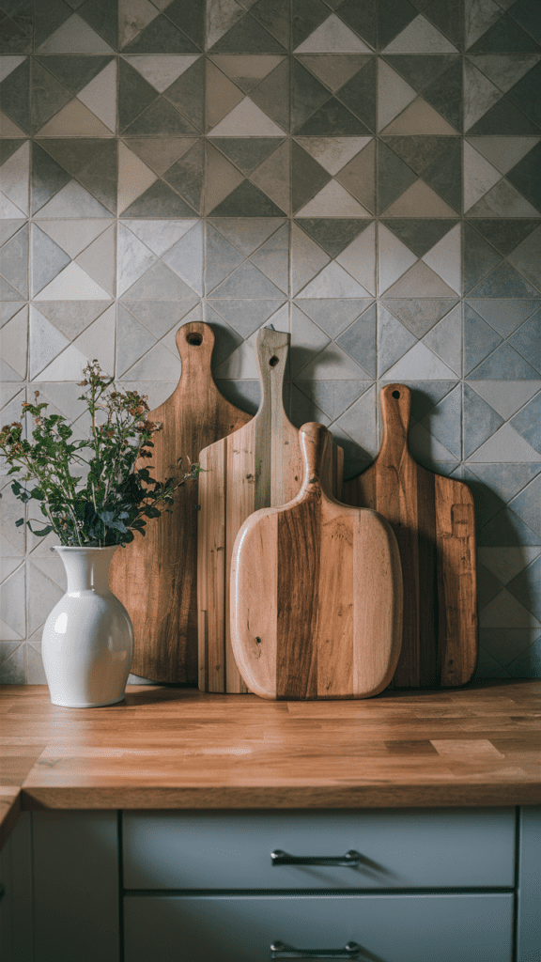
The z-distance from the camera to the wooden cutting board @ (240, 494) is 123.9 centimetres.
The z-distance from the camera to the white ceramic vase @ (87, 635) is 111.9 centimetres.
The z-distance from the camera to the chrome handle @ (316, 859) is 91.3 centimetres.
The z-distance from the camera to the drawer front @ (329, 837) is 91.3 centimetres.
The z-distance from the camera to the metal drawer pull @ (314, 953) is 91.1 centimetres.
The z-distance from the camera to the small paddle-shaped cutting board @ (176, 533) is 125.9 centimetres.
